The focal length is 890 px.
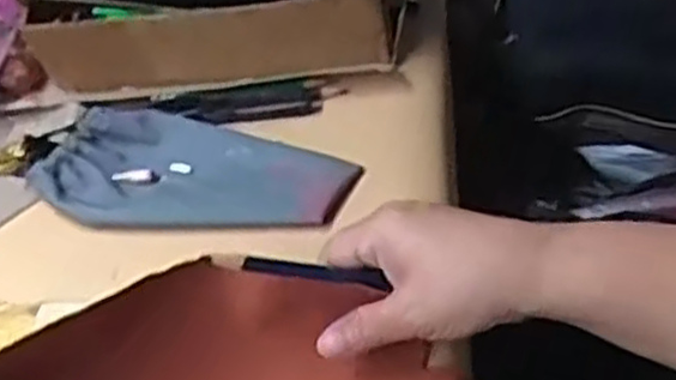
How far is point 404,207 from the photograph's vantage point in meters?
0.39

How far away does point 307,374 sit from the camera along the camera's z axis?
0.40 metres

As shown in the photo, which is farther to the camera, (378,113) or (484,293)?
(378,113)

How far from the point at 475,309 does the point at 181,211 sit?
207mm

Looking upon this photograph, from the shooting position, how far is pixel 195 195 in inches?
20.63

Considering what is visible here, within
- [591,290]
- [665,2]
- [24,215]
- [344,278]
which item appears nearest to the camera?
[591,290]

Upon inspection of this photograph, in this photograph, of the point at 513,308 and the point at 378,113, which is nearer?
the point at 513,308

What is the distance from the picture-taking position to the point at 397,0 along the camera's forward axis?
2.072 feet

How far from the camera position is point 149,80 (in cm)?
59.9

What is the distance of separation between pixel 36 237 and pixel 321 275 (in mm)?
200

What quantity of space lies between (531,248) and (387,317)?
0.224 feet

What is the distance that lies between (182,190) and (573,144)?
34.4cm

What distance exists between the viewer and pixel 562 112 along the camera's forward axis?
0.69 m

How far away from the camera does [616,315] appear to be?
1.193ft

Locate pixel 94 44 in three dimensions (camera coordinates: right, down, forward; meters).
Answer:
(-0.146, -0.089, 0.579)

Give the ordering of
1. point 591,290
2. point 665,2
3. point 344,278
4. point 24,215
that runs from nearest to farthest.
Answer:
point 591,290, point 344,278, point 24,215, point 665,2

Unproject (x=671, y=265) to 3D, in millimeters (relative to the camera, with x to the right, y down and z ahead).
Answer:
(139, 32, 356)

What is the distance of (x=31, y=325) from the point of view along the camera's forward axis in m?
0.47

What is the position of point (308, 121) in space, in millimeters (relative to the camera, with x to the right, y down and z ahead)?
(-17, -43, 575)

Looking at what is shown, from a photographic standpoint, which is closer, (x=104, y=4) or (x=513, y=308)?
(x=513, y=308)

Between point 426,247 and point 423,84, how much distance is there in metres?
0.23

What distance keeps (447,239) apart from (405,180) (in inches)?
7.87

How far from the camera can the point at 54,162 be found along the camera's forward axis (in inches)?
21.41
